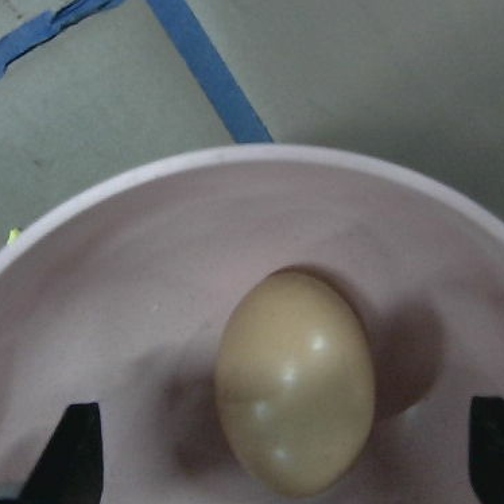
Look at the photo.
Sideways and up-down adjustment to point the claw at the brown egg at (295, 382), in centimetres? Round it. Jog 0 cm to the right and 1 cm up.
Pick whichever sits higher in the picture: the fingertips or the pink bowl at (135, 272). The pink bowl at (135, 272) is higher in the picture.
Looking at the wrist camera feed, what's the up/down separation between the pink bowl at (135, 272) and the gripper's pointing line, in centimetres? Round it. Go 4 cm up.
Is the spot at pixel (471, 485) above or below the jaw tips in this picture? In the picture, the spot at pixel (471, 485) is below the jaw tips.
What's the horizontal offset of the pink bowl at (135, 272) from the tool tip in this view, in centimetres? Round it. About 4 cm to the left, I think.
